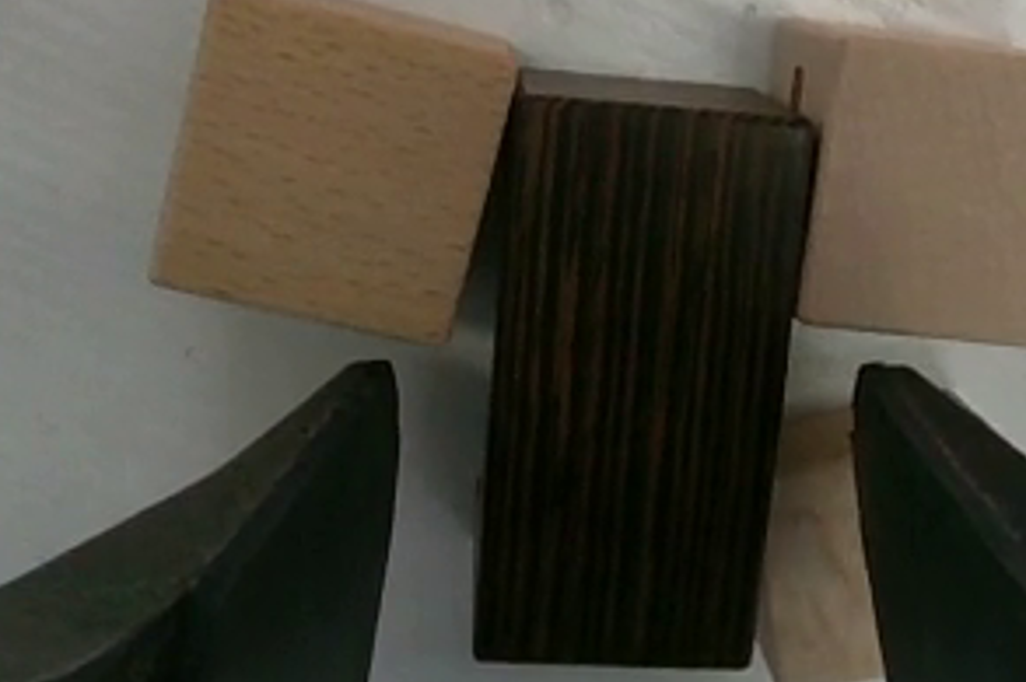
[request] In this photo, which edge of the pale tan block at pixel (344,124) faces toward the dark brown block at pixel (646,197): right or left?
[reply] Right.
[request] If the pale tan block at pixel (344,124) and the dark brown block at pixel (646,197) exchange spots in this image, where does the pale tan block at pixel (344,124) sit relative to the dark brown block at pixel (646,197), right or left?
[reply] Right.
